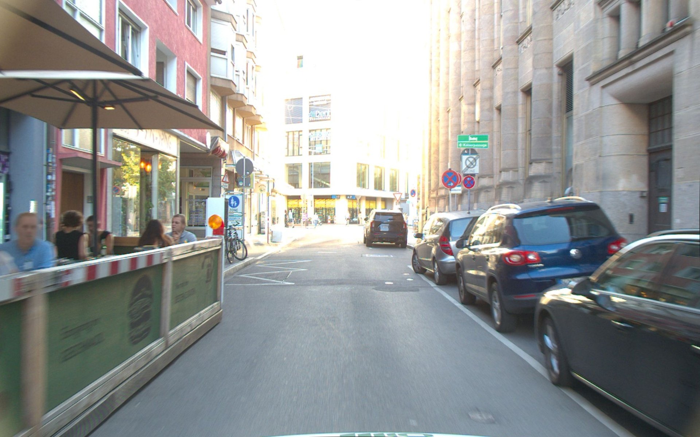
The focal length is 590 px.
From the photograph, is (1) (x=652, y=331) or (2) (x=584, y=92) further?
(2) (x=584, y=92)

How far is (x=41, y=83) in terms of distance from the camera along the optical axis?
646cm

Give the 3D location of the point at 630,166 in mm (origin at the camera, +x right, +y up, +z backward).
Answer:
(5587, 940, -11990)

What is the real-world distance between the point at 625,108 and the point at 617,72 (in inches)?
30.6

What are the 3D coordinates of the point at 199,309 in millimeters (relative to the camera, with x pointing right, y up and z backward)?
(-1960, -1132, -7388)

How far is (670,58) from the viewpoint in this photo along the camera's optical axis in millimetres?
9907

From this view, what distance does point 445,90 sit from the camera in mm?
33939

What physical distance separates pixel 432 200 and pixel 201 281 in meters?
30.6

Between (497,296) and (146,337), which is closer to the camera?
(146,337)

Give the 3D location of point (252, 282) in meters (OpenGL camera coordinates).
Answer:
(-2.42, -1.49, -13.72)

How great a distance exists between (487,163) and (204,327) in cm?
1824

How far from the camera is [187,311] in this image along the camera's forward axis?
6850 mm

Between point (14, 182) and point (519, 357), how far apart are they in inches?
374

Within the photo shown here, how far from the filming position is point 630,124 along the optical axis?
39.3 feet

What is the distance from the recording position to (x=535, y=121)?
1724 centimetres

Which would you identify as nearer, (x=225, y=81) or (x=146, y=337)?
(x=146, y=337)

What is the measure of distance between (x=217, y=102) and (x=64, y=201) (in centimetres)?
1500

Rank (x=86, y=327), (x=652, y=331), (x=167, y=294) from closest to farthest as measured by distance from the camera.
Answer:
(x=652, y=331)
(x=86, y=327)
(x=167, y=294)

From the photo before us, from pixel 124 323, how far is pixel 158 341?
97 cm

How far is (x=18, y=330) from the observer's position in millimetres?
3321

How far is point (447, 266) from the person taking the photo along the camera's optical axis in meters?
13.1

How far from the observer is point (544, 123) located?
17.0 m

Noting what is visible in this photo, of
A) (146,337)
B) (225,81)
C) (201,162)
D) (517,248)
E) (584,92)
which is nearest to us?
(146,337)
